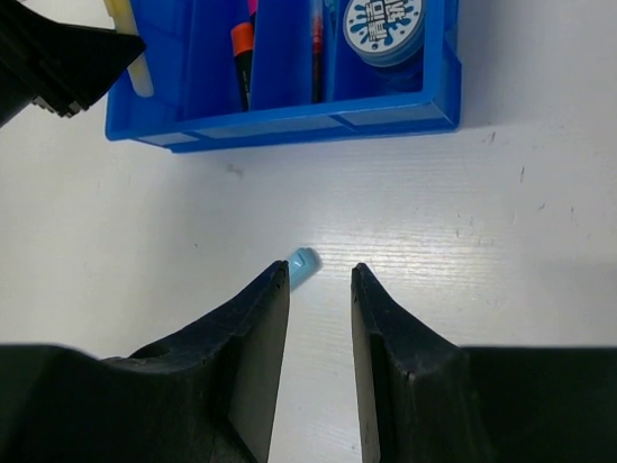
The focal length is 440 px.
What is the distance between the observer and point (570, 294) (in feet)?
0.98

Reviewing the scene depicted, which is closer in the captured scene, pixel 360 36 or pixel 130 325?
pixel 360 36

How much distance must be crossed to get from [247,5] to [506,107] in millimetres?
304

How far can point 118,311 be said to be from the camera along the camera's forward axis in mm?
564

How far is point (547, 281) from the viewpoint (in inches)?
12.08

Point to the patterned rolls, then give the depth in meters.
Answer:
(384, 18), 0.306 meters

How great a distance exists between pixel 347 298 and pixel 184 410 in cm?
34.6

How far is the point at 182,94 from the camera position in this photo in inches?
20.62

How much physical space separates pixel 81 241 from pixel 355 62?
457 mm

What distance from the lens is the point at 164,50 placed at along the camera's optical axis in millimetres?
502

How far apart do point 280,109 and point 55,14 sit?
0.57 meters

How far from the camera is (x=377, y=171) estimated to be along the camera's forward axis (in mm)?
384

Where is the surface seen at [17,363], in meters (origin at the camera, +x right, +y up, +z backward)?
(-0.022, -0.010, -0.035)

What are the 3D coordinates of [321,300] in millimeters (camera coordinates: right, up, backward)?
(13, -63, -407)

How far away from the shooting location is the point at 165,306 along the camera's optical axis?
0.52m

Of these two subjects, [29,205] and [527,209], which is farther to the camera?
[29,205]

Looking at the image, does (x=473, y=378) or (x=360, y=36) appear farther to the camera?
(x=360, y=36)

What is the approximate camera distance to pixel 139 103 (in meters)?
0.48
